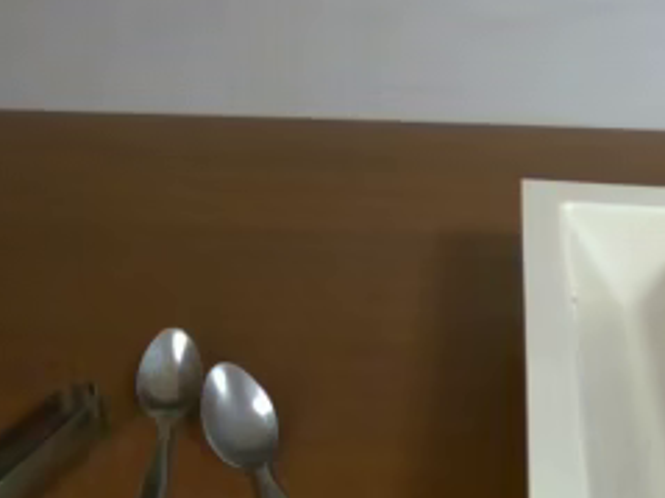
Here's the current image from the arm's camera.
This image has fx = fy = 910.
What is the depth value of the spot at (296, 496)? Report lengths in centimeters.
It's roughly 33.3 centimetres from the lens.

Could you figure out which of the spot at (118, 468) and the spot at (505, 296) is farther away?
The spot at (505, 296) is the farther one.

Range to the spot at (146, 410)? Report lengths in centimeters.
About 37.9 centimetres from the camera.

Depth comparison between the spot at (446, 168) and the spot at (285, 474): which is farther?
My answer is the spot at (446, 168).

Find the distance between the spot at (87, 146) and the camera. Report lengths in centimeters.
It's about 61.4 centimetres away.

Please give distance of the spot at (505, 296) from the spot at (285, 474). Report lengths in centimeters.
Straight line: 15.5 centimetres.

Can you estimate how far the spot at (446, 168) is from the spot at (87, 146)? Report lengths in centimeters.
Somewhere around 23.7 centimetres.

